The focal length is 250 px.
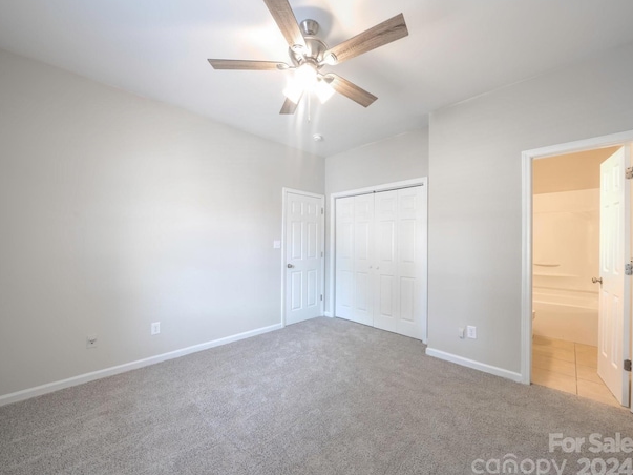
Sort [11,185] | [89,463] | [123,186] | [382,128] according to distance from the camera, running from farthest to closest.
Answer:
[382,128] > [123,186] > [11,185] > [89,463]

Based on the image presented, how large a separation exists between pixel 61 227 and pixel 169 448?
1.98 metres

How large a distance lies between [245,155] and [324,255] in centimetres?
203

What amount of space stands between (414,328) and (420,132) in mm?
2540

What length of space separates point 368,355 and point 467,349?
1002 mm

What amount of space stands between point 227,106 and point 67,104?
52.0 inches

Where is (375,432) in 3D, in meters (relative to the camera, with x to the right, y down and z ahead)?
(0.39, 1.28, 1.63)

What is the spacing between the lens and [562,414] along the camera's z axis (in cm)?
178

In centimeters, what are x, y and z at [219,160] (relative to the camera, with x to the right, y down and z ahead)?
(-118, -94, 317)

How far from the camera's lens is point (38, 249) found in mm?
2116

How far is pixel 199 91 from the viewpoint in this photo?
2.52 metres

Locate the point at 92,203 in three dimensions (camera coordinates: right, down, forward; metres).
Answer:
(-2.01, -0.30, 2.34)

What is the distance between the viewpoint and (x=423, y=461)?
1399 mm

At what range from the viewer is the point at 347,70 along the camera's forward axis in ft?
7.13

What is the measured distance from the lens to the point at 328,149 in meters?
4.07

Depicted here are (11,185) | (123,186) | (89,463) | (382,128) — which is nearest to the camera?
(89,463)

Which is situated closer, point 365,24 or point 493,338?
point 365,24

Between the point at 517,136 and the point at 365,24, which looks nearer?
the point at 365,24

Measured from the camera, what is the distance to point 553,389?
2104mm

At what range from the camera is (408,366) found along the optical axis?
2552 mm

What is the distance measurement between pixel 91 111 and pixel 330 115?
2.27 m

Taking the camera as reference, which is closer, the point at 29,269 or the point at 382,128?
the point at 29,269

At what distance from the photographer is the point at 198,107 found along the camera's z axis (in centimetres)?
283
